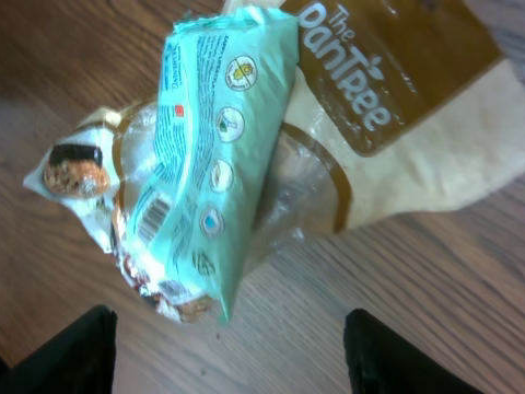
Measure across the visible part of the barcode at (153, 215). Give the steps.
True size ≈ 2.2 cm
Opposite edges: (141, 239), (163, 199)
Size in the image = √((163 − 141)² + (239 − 199)²) = 46 px
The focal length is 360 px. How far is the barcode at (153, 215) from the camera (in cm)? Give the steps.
Depth = focal length × true size / size in the image = 360 × 2.2 / 46 = 17.2 cm
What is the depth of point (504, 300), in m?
0.161
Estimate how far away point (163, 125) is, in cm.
17.3
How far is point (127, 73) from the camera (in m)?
0.219
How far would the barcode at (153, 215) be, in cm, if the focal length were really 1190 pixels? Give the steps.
Depth = focal length × true size / size in the image = 1190 × 2.2 / 46 = 56.9 cm
